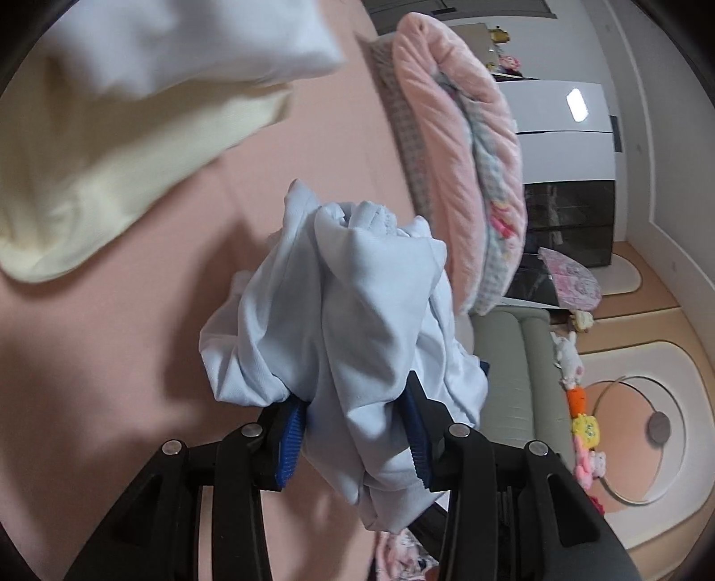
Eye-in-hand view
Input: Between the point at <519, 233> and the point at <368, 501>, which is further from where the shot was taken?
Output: point at <519, 233>
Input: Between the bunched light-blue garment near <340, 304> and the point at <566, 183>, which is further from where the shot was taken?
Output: point at <566, 183>
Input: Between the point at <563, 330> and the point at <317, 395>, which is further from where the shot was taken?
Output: point at <563, 330>
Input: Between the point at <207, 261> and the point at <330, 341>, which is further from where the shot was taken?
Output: point at <207, 261>
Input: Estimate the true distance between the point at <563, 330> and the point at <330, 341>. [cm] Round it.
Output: 188
